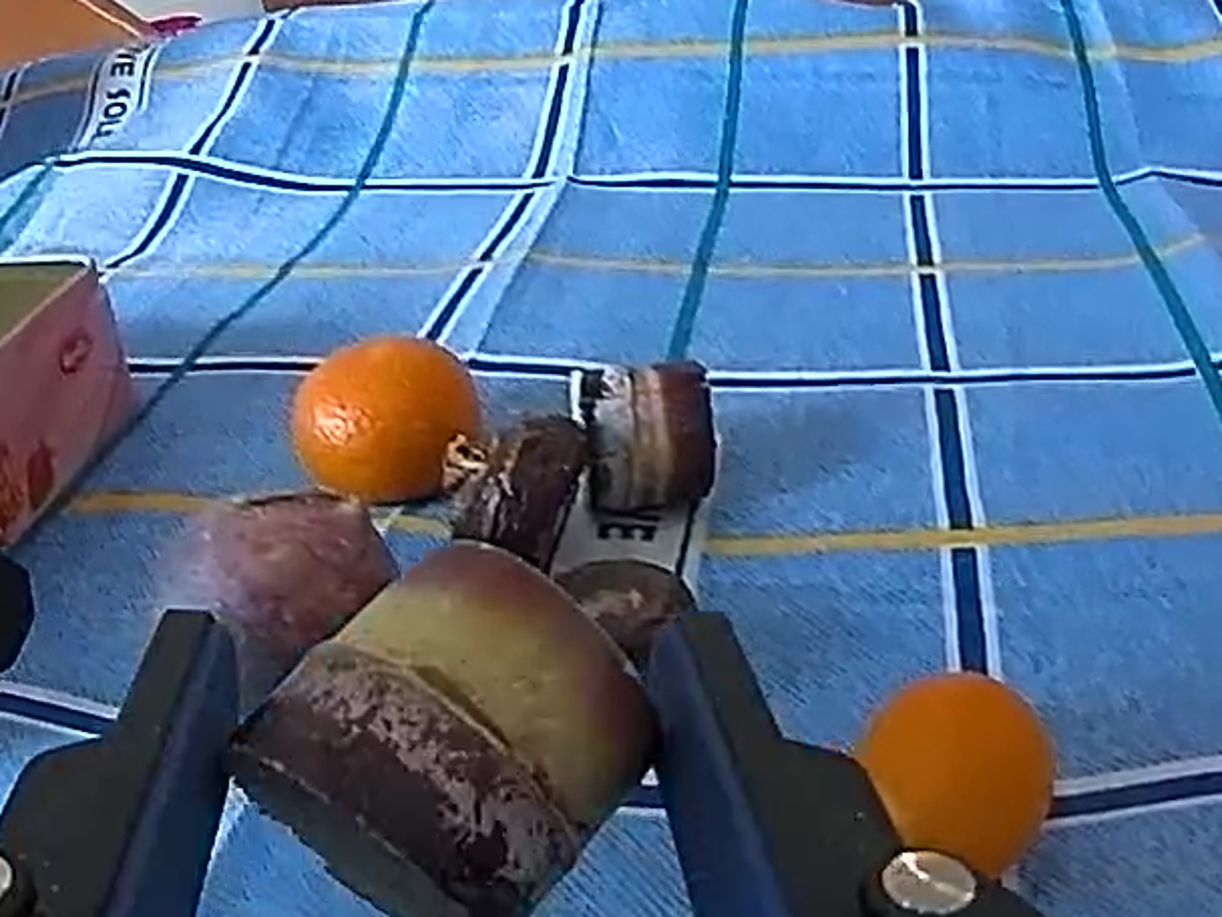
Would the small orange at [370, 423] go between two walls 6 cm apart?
yep

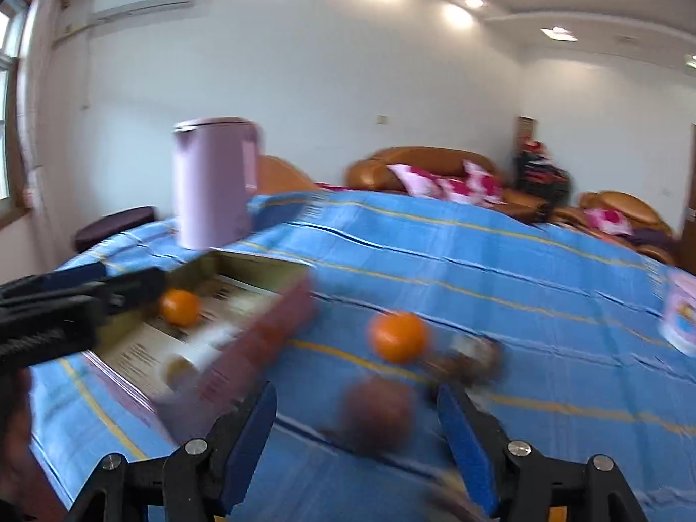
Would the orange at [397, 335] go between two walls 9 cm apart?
yep

